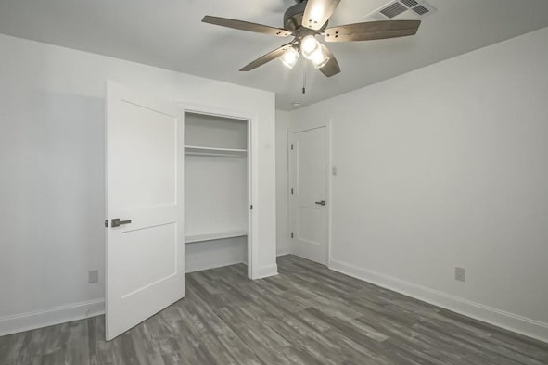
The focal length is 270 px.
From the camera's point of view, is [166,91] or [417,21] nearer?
[417,21]

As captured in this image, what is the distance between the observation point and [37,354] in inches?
79.0

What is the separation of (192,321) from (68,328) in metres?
1.06

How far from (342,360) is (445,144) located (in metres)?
2.25

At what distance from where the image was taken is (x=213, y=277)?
364 centimetres

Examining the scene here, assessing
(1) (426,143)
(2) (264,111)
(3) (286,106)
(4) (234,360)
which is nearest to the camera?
(4) (234,360)

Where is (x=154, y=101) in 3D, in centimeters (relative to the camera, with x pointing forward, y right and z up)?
(258, -116, 79)

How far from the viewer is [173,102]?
9.83 feet

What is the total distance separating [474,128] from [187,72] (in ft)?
9.90

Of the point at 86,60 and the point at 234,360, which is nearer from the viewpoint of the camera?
the point at 234,360

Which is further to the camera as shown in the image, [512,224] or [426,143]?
[426,143]

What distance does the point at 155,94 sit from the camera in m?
2.91

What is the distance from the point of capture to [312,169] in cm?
434

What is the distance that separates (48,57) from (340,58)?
9.00 feet

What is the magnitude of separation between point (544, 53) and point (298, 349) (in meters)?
3.07

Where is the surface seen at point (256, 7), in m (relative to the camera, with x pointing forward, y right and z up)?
(1.87, -0.13, 1.23)

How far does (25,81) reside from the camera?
2.31 metres

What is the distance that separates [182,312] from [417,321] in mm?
2225

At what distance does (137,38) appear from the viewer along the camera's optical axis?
2.29 metres

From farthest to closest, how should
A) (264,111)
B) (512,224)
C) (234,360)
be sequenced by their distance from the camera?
(264,111) → (512,224) → (234,360)

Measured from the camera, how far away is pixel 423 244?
299cm

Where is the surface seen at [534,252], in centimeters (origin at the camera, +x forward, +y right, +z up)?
(229, 214, -57)

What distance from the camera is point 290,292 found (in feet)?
10.4
